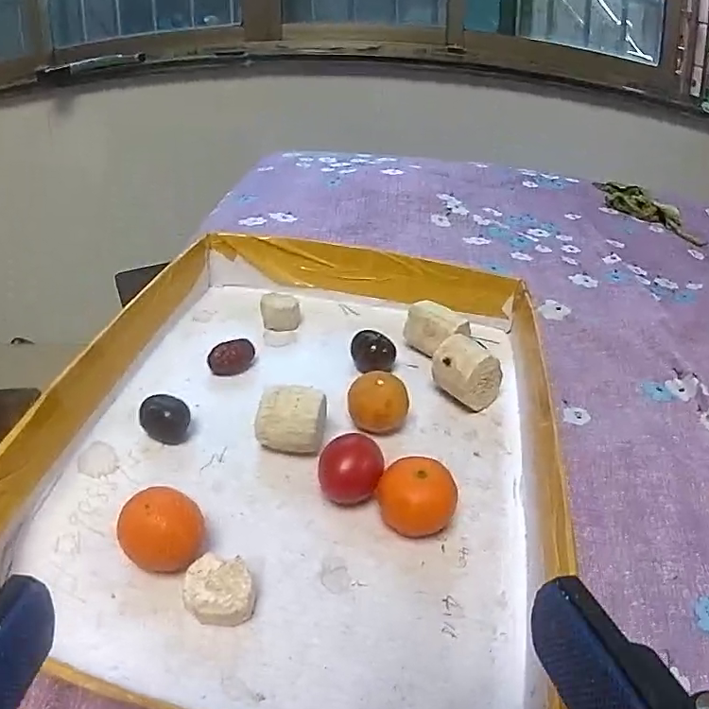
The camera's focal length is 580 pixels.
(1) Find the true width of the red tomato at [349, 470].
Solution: I'd estimate 2.8 centimetres.
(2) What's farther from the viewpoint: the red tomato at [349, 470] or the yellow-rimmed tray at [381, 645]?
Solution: It's the red tomato.
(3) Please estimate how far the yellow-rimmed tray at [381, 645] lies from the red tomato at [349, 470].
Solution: About 7.6 centimetres apart.
